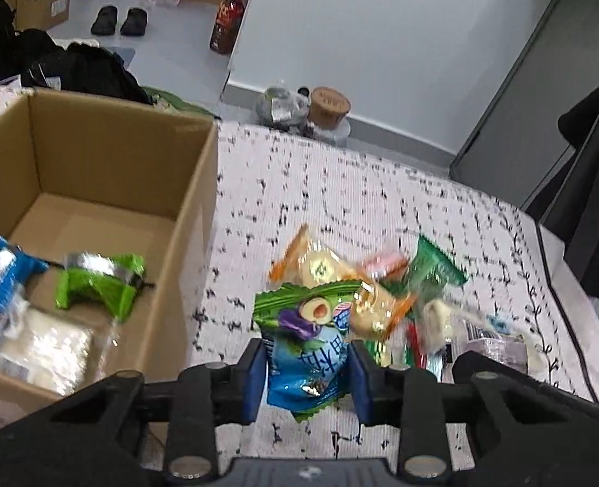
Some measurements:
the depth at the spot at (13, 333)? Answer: Approx. 18.2 cm
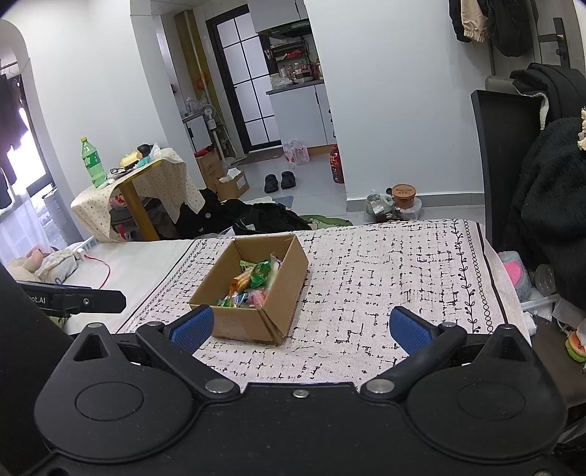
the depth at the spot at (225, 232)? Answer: Approx. 151.5 cm
